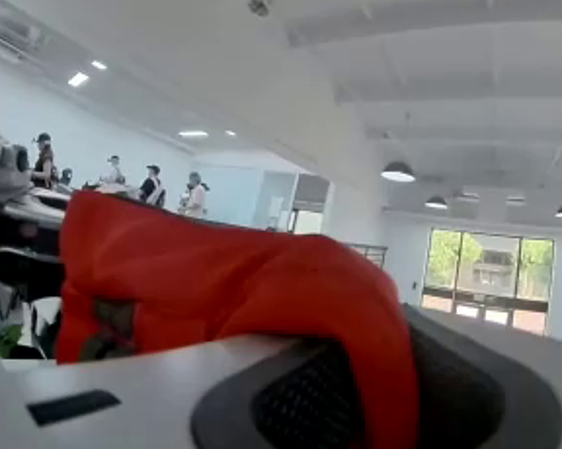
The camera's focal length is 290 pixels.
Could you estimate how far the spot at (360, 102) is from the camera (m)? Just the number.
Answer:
6.42
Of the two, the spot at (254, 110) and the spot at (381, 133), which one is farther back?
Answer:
spot at (381, 133)
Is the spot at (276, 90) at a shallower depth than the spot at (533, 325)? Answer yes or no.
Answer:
yes
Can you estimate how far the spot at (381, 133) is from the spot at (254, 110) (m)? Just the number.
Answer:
4.10
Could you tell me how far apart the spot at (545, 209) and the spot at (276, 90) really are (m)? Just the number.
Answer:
8.94
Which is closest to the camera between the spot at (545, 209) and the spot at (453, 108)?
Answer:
spot at (453, 108)
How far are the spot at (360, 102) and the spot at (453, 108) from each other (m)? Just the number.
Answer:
2.28
